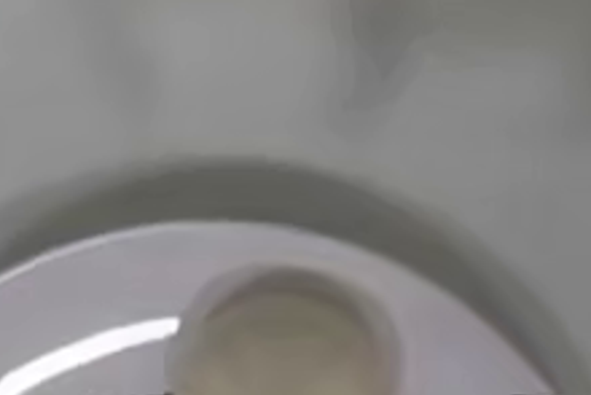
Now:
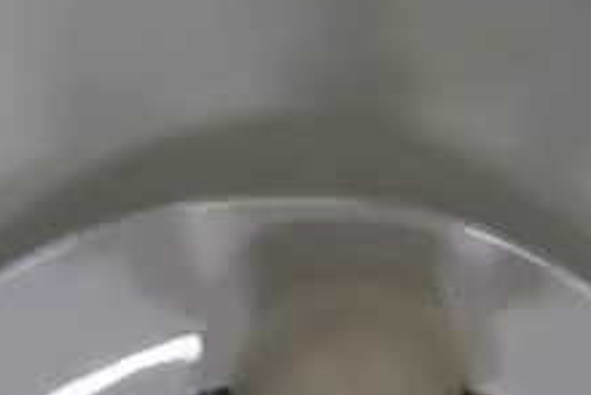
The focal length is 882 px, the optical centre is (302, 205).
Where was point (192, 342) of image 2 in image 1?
[170, 324]
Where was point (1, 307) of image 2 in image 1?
[25, 287]
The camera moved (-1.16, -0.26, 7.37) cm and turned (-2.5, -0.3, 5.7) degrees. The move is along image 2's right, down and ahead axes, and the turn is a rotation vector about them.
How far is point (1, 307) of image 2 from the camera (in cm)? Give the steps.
Same point in image 1: (25, 287)
Lens distortion: small
With the camera's turn undone = (25, 287) rotated by (2.5, 0.3, -5.7) degrees = (39, 275)
Shift in x = 39 - 1 = 38 px
Pixels from centre = 39 - 302 = -263 px
Depth = (focal length · move right - pixels from centre · move ahead) / shift = (882 · (-1.16) - (-263) · 7.37) / 38 = (-1023.12 - (-1938.31)) / 38 = 915.19 / 38 = 24.1 cm
